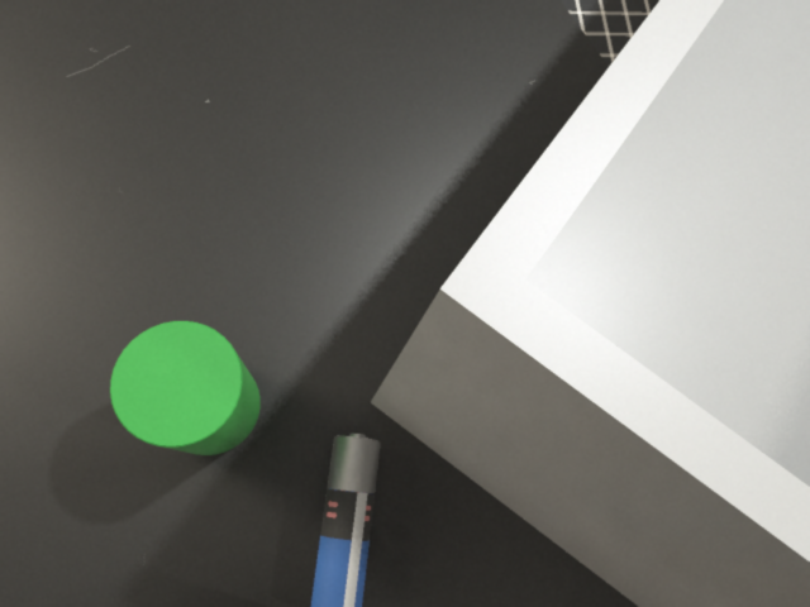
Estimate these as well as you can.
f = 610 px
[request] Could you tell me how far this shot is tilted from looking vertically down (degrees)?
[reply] 18 deg
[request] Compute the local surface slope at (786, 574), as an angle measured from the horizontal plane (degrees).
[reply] 90 deg
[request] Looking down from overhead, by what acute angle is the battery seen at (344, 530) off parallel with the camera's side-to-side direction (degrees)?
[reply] 84 deg
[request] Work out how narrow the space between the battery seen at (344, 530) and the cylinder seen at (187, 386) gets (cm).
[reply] 2.5 cm
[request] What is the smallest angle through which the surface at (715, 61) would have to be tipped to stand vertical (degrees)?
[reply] 90 deg
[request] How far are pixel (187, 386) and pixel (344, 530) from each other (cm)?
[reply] 6.2 cm
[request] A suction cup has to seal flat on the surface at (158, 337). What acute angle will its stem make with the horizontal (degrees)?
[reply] 90 deg
